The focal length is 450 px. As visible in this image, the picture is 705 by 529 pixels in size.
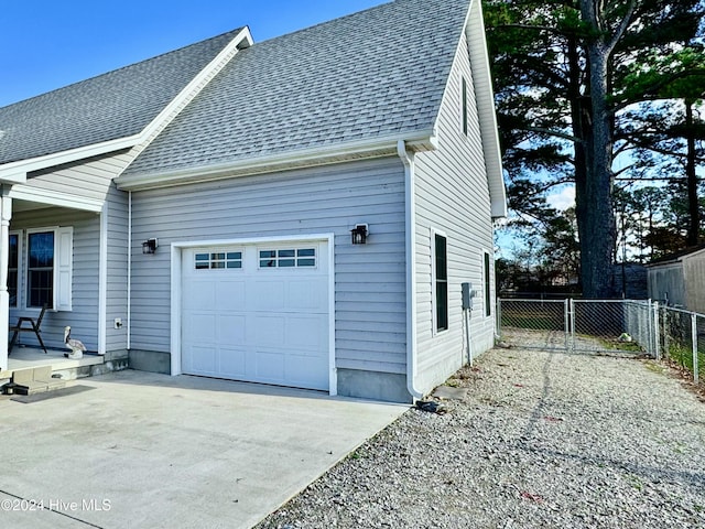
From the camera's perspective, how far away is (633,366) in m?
8.30

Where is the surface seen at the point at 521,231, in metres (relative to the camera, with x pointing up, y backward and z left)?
(1.82, -25.39, -9.49)

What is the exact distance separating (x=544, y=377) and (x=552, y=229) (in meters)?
18.1

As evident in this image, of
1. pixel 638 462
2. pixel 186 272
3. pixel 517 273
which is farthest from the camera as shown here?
pixel 517 273

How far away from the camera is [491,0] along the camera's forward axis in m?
16.2

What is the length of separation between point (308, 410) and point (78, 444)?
2.26 metres

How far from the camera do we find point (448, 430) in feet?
15.1

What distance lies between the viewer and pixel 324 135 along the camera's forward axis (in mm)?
5988

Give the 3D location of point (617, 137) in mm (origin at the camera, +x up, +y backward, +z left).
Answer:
(5331, -18953, -11100)

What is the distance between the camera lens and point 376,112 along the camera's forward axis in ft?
19.5

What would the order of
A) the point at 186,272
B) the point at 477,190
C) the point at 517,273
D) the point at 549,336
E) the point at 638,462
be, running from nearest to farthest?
the point at 638,462
the point at 186,272
the point at 477,190
the point at 549,336
the point at 517,273

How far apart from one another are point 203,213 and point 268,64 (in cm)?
398

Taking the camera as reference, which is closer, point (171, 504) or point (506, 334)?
point (171, 504)

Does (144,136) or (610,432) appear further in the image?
(144,136)

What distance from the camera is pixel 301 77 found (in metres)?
7.89

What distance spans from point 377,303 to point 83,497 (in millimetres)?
3497

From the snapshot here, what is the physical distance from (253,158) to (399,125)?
2.07 m

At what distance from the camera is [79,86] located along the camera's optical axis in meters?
11.5

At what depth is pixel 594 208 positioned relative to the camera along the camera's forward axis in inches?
623

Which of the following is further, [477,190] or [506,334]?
[506,334]

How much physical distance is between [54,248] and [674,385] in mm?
10213

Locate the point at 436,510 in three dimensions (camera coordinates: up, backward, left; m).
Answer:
(-1.61, -2.95, -0.55)

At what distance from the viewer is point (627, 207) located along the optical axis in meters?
27.2
